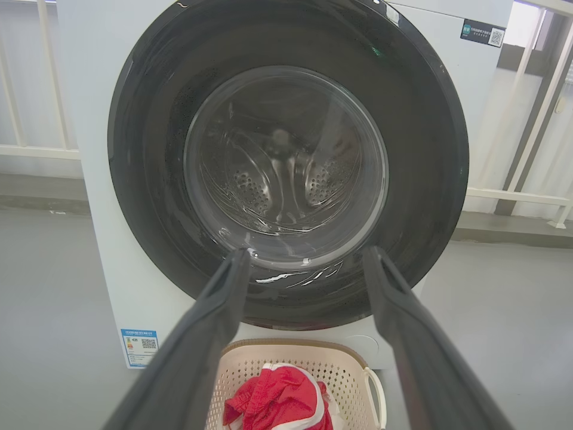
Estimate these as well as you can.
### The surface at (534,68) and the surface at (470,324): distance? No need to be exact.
Approx. 130 cm.

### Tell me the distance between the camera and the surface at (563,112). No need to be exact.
Approx. 132 cm.

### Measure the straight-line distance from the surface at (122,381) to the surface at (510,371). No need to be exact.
Approx. 96 cm.

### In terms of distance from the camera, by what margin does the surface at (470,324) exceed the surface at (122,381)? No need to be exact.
Approx. 23 cm.

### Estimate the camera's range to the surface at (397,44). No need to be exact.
Approx. 36 cm.

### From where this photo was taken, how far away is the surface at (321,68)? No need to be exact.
Approx. 40 cm.

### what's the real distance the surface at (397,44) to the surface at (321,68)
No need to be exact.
Approx. 10 cm.

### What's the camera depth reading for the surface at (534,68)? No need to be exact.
Approx. 130 cm.

